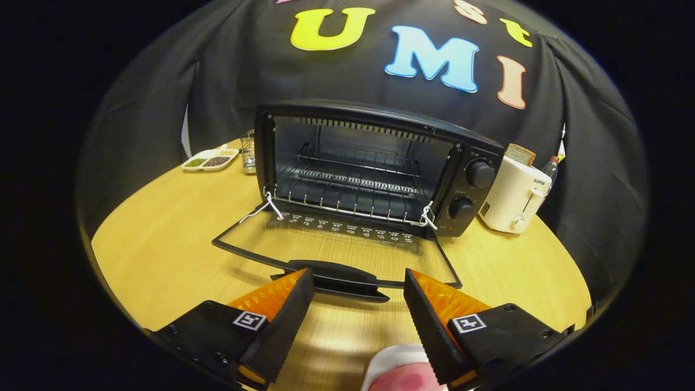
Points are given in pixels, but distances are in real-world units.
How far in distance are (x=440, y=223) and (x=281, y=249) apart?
0.214 meters

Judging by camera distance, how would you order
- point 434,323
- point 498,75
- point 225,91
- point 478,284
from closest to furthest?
point 434,323
point 478,284
point 498,75
point 225,91

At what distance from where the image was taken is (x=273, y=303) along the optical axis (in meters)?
0.088

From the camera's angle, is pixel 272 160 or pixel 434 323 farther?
pixel 272 160

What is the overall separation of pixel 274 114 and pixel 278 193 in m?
0.123

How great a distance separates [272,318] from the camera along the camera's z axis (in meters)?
0.072

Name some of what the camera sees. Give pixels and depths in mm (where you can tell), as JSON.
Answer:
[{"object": "divided tray", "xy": [210, 160], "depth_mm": 417}, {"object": "toaster oven door", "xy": [337, 248], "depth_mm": 237}, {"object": "white dish", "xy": [390, 359]}, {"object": "white toaster", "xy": [516, 197], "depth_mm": 255}, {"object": "wooden tabletop", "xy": [158, 263]}]

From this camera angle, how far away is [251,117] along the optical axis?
0.657m

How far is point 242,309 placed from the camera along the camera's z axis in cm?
7.5

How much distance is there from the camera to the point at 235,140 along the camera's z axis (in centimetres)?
69.7

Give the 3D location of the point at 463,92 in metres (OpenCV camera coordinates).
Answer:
(0.420, -0.446, 0.516)

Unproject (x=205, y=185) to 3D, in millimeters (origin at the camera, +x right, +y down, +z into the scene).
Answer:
(-318, -24, 337)

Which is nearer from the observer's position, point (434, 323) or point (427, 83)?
point (434, 323)

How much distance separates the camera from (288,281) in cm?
11.7

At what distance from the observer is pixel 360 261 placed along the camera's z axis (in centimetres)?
21.9

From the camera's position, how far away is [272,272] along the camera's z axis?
18.7 centimetres

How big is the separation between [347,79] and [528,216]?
2.325 feet

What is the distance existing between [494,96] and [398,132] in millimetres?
716
